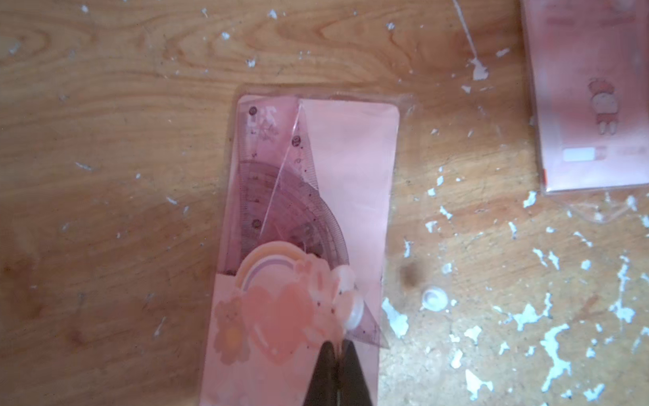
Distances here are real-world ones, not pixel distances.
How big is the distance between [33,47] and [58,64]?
0.042ft

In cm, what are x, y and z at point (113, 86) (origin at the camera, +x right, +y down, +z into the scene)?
(-9.9, -5.1, 13.0)

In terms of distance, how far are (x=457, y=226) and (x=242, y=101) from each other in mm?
129

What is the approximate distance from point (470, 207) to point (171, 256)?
0.505 feet

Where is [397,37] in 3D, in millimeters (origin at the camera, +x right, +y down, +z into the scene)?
(42, -87, 149)

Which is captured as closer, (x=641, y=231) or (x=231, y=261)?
(x=231, y=261)

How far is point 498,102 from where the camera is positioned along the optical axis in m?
0.153

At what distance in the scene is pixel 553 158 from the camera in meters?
0.150

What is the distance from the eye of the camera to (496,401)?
0.137 meters

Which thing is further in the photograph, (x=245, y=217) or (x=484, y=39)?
(x=484, y=39)

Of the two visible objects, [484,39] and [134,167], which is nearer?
[134,167]

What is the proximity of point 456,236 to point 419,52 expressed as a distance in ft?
0.325

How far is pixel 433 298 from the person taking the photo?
138 millimetres

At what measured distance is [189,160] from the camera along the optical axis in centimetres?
13.1

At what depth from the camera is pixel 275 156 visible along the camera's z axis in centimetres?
13.5

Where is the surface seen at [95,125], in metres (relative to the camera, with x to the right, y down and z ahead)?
(-0.105, -0.033, 0.127)

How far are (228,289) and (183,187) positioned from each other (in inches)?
1.96

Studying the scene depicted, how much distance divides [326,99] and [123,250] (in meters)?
0.118

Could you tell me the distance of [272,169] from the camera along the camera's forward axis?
13.4 centimetres

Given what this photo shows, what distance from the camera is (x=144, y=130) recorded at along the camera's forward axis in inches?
5.10

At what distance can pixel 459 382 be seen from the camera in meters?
0.135
